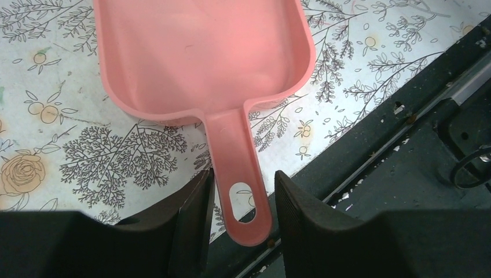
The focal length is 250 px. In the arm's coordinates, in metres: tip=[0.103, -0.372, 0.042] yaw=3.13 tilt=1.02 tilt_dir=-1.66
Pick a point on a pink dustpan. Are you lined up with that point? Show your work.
Pink dustpan: at (203, 58)
Going straight down, the gripper lands at: (243, 172)
Error right in the image ~ -0.028 m
Error up in the image ~ 0.086 m
Image right, in the arm's axes = (cos(yaw), sin(yaw)) = (cos(3.13), sin(3.13)) = (-1.000, 0.012)
Image up, in the arm's axes = (-sin(yaw), cos(yaw)) = (-0.012, -1.000)
Move = error right * image right + error up * image up = -0.028 * (-1.000, 0.012) + 0.086 * (-0.012, -1.000) = (0.027, -0.086) m
New position = tip + move = (0.103, -0.372) + (0.027, -0.086) = (0.130, -0.458) m
Length of the move = sqrt(0.027**2 + (-0.086)**2) = 0.090 m
Lined up (within 0.02 m)? 0.090 >= 0.02, so no
